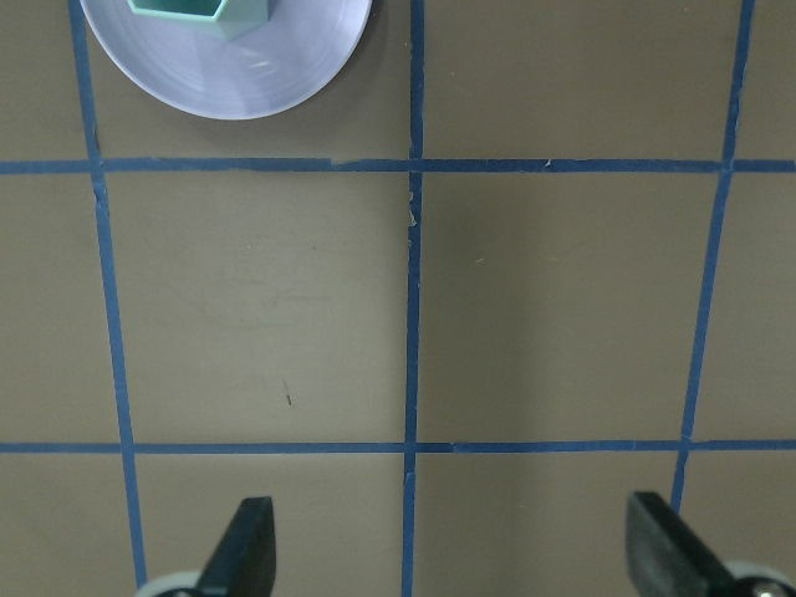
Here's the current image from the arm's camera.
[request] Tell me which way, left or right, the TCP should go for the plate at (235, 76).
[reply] Left
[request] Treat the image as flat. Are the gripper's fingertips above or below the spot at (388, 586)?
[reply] Above
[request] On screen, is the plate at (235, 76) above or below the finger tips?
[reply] Above
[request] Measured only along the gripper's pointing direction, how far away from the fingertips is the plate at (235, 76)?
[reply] ~27.7 cm
